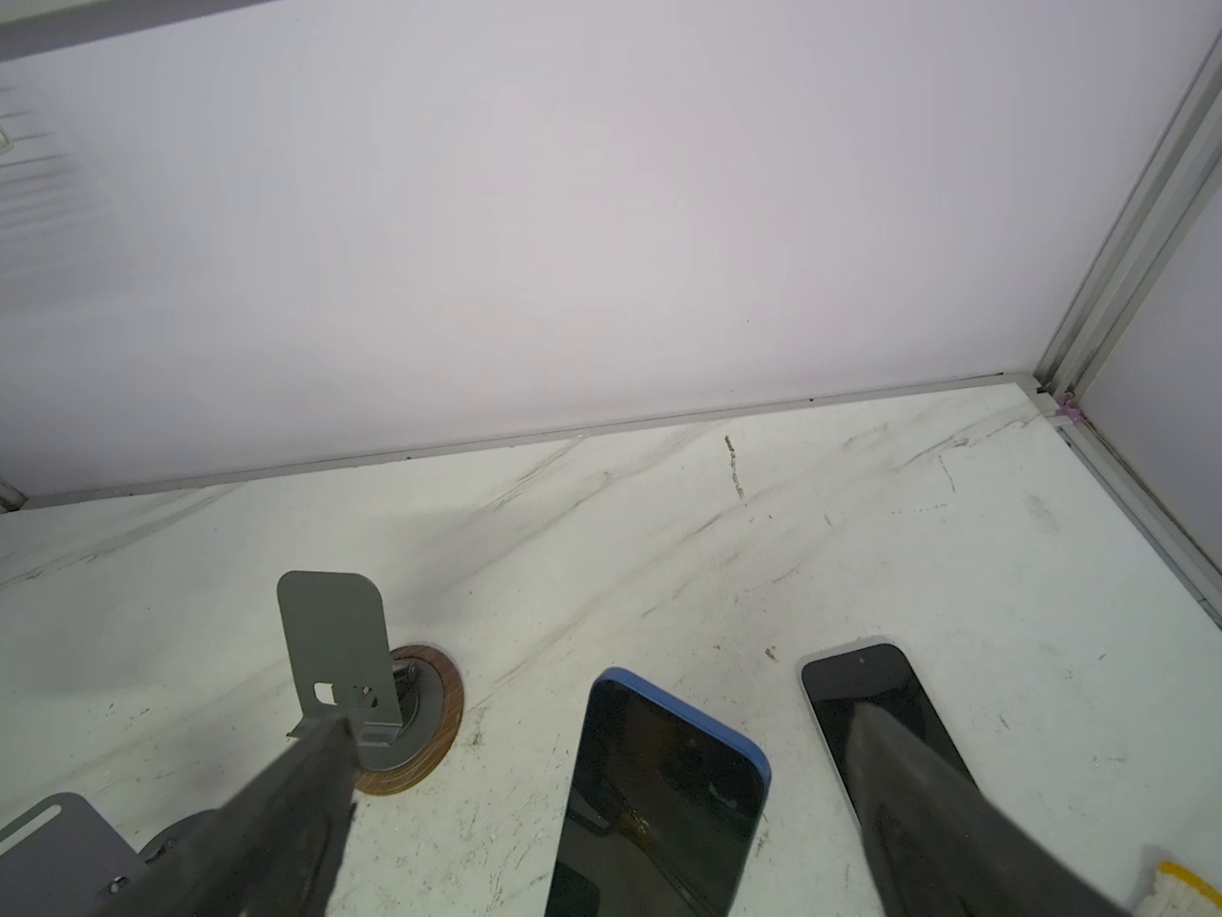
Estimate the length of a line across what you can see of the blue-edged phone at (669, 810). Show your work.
Physical size ≈ 7.7 cm
Edges: (569, 789), (756, 829)
Size in pixels = √((756 - 569)² + (829 - 789)²) = 191 px
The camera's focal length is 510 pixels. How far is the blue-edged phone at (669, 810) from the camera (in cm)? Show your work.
Distance from the camera = focal length · physical size / size in pixels = 510 · 7.7 / 191 = 20.6 cm
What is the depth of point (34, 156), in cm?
37.5
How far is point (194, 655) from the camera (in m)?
0.435
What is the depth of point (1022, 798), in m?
0.292
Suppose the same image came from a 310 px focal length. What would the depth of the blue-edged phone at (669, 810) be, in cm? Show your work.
Distance from the camera = focal length · physical size / size in pixels = 310 · 7.7 / 191 = 12.5 cm
